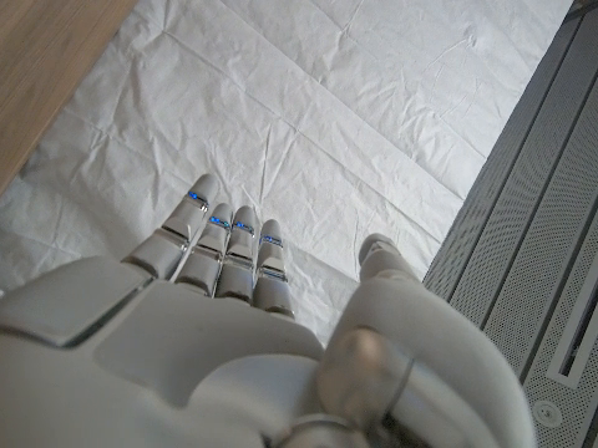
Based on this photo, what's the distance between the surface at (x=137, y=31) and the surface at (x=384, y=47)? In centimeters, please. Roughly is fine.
52 cm
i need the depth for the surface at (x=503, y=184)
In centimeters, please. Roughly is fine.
156 cm
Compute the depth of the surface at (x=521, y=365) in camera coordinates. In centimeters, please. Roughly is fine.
111 cm
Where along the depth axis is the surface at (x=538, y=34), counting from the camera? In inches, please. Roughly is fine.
33 in
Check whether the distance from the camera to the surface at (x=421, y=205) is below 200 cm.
yes
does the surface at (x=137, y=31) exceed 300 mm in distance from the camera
yes
